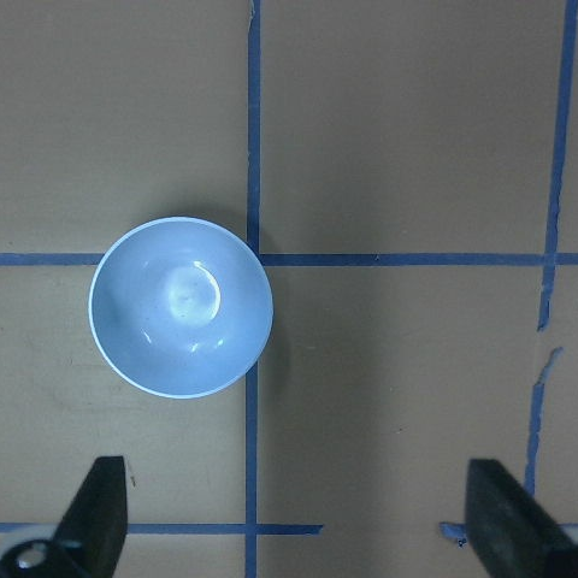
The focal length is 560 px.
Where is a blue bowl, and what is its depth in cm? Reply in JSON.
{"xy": [180, 306], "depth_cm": 46.1}
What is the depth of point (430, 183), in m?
0.446
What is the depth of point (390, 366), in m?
0.471
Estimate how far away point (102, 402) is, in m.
0.485
